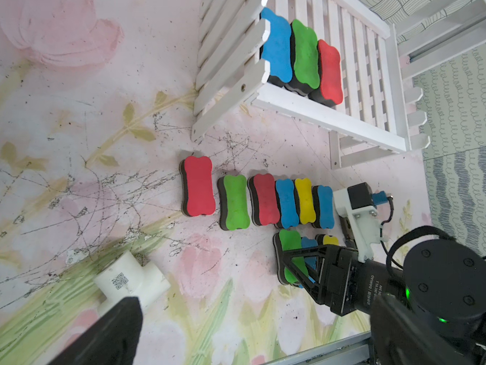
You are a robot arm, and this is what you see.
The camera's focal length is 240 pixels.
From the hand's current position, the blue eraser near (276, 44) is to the right.
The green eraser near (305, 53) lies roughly 24.2 cm from the fingertips.
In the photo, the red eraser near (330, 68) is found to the right of the gripper.
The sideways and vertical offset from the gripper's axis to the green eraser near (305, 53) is 5.2 cm to the right and 7.5 cm up.
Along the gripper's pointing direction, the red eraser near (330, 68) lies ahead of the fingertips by 23.7 cm.
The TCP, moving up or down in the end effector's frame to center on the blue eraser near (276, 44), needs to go 8.4 cm up.
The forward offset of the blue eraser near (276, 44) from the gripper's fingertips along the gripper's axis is 20.6 cm.
